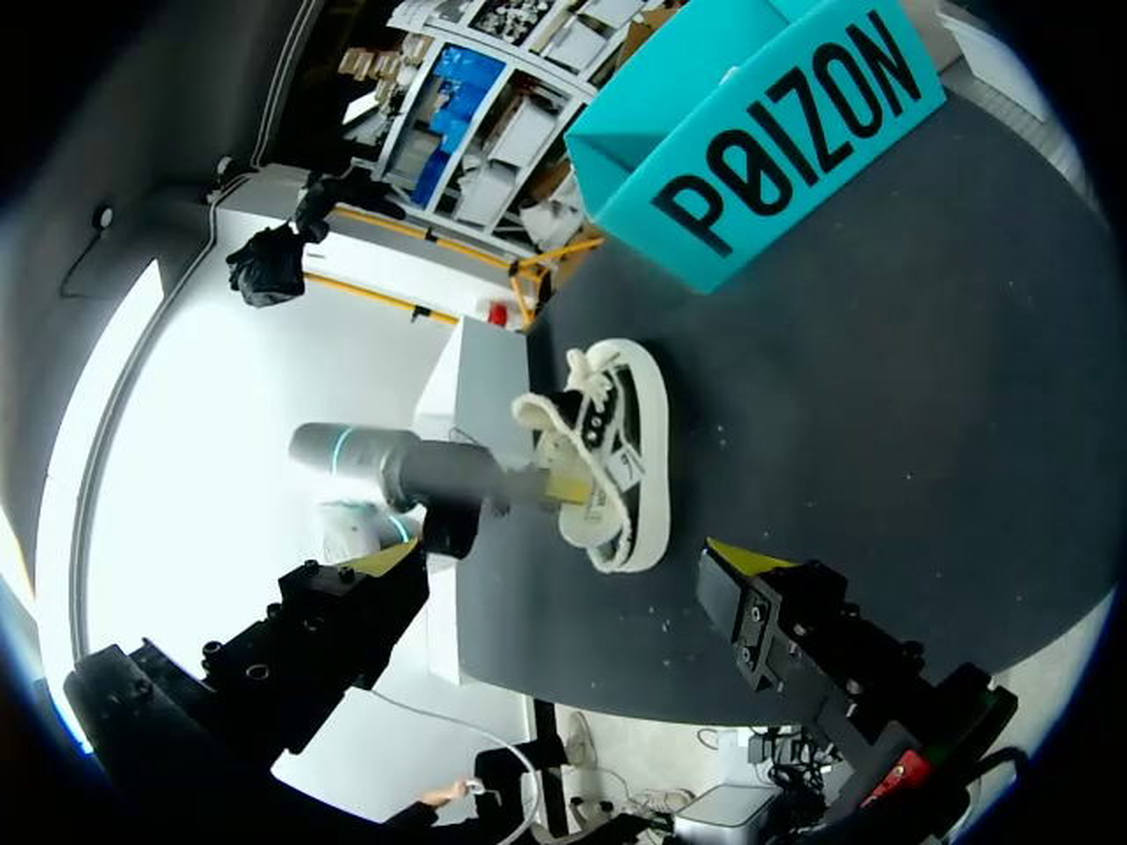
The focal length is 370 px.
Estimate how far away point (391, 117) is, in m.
1.443
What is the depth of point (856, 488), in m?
0.197
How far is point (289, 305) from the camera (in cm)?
166.0
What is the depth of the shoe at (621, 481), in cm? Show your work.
Real size ≈ 23.5 cm
Edges: (570, 353), (655, 564)
Apparent size = √((655 - 570)² + (564 - 353)²) = 227 px
Distance = focal length · real size / apparent size = 370 · 23.5 / 227 = 38.3 cm
